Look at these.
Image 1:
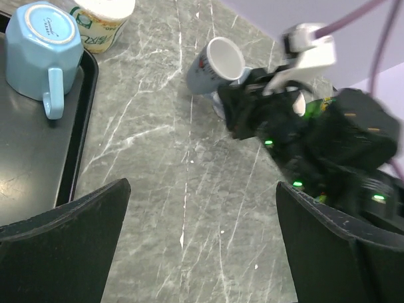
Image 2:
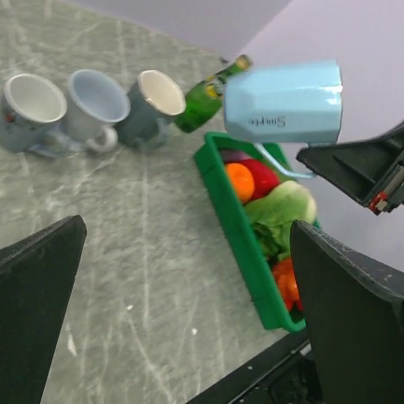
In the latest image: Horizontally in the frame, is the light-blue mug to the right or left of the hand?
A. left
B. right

B

